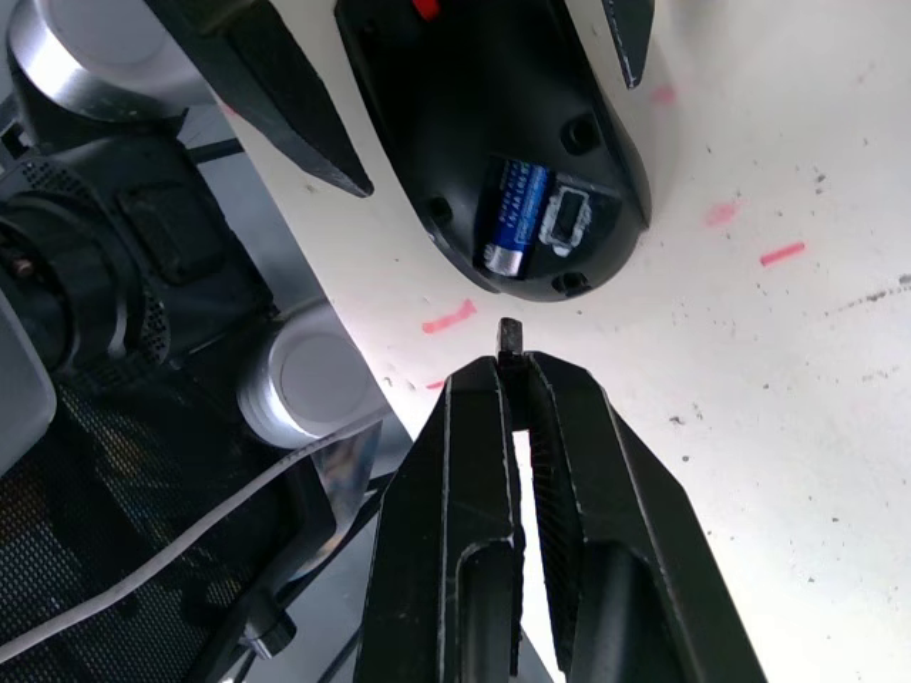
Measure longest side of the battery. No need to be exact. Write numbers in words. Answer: Three centimetres
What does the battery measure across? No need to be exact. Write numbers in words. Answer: One centimetre
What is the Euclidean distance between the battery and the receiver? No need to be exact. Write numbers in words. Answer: Five centimetres
